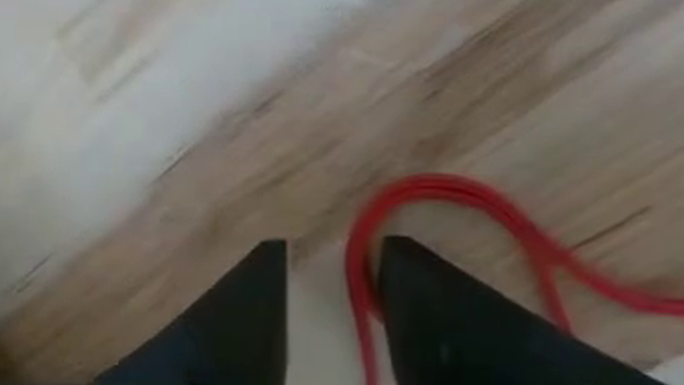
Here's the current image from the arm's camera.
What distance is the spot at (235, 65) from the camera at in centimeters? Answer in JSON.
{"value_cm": 10.0}
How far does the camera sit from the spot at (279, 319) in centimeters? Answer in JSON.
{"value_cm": 8.1}
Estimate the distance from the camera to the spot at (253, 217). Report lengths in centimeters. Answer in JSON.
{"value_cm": 10.5}
